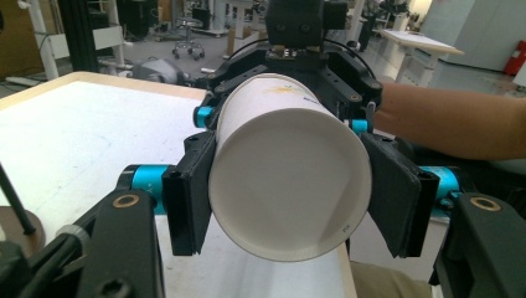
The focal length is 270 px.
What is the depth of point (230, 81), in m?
0.205
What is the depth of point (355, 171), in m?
0.082
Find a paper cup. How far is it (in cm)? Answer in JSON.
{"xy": [290, 170], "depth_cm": 8.1}
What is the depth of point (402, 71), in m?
3.505
